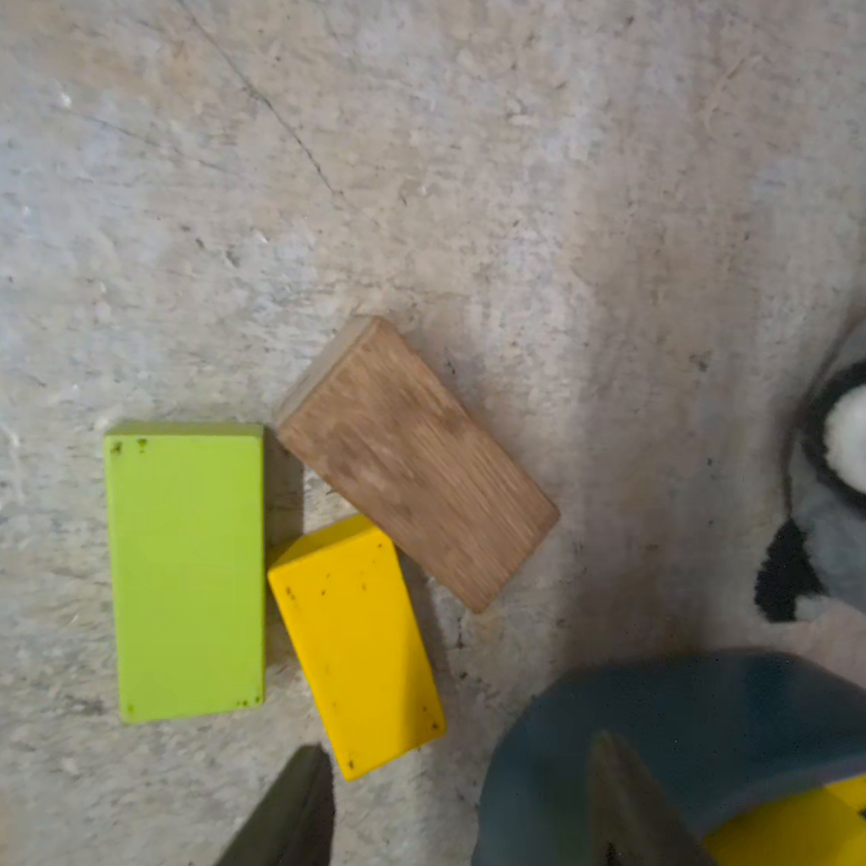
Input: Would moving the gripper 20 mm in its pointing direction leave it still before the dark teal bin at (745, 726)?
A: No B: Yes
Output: B: Yes
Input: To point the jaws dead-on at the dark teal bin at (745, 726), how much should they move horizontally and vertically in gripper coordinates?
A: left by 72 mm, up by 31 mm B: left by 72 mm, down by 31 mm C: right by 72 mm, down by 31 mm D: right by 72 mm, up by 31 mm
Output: C: right by 72 mm, down by 31 mm
